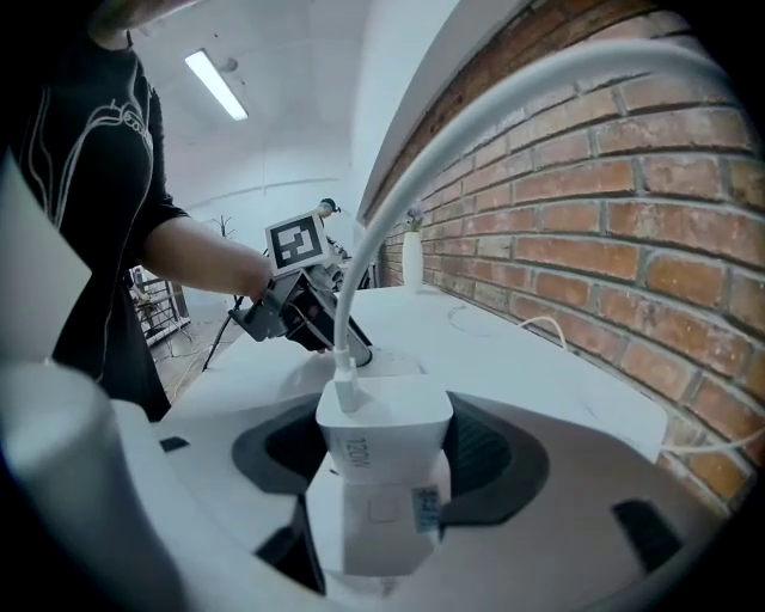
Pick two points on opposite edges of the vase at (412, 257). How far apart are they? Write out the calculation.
Actual size ≈ 19.8 cm
Edge pixels: (412, 232), (412, 288)
Size in pixels = 288 − 232 = 56 px
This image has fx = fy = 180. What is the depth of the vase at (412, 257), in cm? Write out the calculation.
Depth = focal length × actual size / size in pixels = 180 × 19.8 / 56 = 63.6 cm
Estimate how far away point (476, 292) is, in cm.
46.7
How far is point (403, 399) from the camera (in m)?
0.073
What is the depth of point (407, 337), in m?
0.338
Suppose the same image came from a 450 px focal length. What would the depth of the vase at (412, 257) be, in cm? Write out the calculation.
Depth = focal length × actual size / size in pixels = 450 × 19.8 / 56 = 159.1 cm
